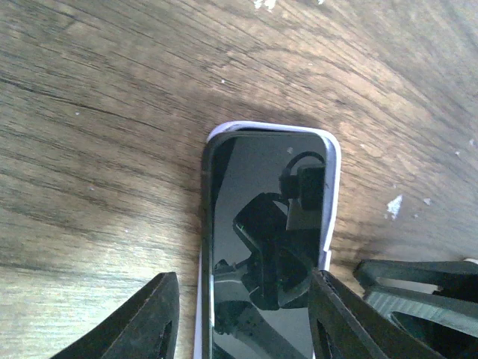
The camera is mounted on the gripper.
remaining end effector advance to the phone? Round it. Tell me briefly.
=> Approximately 6 centimetres.
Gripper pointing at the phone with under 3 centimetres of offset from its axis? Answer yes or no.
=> Yes.
